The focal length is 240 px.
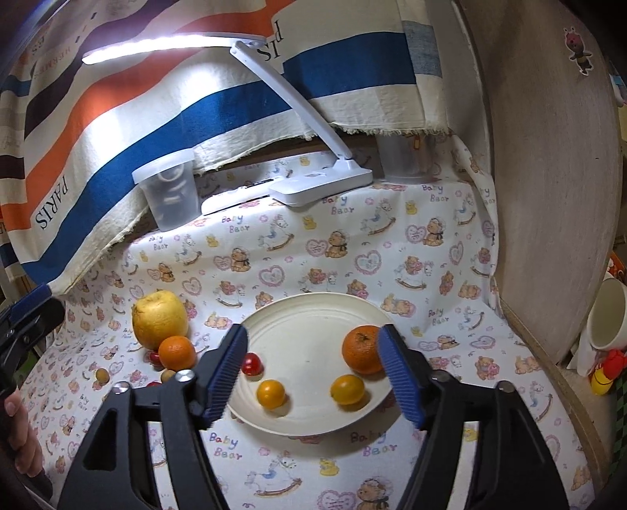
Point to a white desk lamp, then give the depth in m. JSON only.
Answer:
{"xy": [321, 184], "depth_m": 0.273}

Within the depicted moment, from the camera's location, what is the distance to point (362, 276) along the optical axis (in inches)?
12.73

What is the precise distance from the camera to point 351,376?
0.192m

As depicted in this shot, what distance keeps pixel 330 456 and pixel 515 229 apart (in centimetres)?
32.6

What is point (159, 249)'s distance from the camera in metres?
0.306

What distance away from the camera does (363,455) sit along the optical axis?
5.75 inches

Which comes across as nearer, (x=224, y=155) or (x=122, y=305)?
(x=224, y=155)

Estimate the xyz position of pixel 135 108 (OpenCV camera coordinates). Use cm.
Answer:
(-29.4, -25.8, 25.0)

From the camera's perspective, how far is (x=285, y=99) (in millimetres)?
248

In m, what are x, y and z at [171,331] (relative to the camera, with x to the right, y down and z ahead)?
(-0.187, 0.088, 0.270)

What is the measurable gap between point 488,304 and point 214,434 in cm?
39.3

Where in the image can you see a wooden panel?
(549, 176)

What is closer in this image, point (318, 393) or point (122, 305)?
point (318, 393)

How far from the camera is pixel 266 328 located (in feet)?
0.974

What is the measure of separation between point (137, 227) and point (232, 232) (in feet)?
0.679

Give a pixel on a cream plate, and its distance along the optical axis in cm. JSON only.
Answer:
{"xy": [309, 321], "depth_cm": 30.0}

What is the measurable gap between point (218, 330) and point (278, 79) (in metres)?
0.342

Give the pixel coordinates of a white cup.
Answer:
(607, 318)

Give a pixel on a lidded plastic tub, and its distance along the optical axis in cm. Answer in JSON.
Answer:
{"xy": [169, 193], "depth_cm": 28.8}

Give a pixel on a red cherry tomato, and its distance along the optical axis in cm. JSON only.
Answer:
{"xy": [251, 363], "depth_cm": 23.2}

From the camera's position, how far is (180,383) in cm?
6.6

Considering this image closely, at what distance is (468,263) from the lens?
11.91 inches

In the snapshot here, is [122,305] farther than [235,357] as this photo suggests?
Yes
